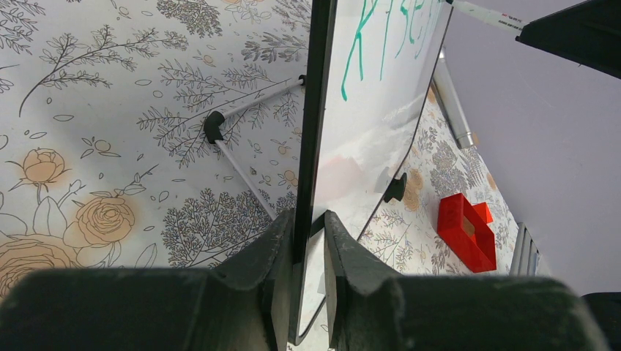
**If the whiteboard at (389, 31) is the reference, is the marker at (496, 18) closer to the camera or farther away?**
farther

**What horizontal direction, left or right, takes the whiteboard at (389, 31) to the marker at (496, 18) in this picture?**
right

